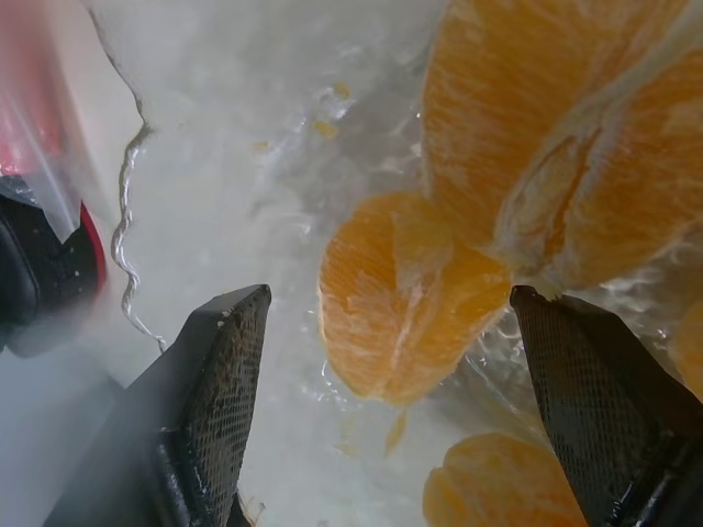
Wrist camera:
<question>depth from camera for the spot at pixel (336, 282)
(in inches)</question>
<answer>4.1 inches</answer>
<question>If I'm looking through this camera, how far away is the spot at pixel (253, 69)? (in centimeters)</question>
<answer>14.5 centimeters</answer>
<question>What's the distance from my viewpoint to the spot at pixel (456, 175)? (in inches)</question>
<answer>2.9 inches</answer>
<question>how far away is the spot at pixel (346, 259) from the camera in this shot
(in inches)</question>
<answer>4.0 inches</answer>
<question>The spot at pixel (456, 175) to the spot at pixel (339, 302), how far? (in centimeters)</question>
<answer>4.5 centimeters</answer>
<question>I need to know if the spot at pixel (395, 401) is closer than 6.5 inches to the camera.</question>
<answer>Yes</answer>
